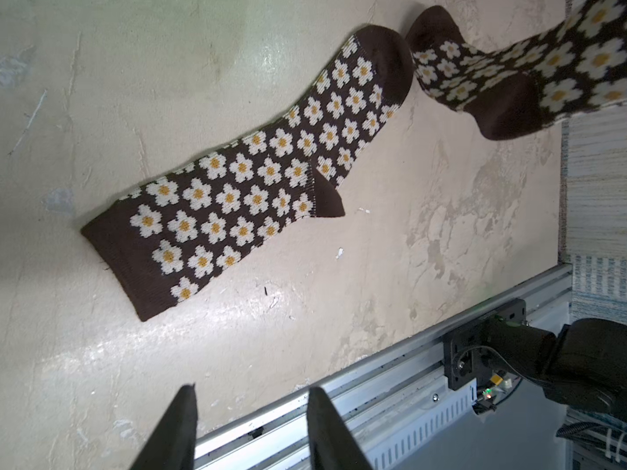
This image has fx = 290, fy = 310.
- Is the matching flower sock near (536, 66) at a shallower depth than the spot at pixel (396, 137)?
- yes
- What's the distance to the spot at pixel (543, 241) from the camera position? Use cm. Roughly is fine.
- approximately 56 centimeters
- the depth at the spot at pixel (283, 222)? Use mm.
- approximately 245 millimeters
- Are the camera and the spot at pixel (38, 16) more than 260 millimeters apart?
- no
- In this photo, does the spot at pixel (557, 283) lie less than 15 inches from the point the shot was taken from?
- no
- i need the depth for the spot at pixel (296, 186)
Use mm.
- approximately 250 millimeters
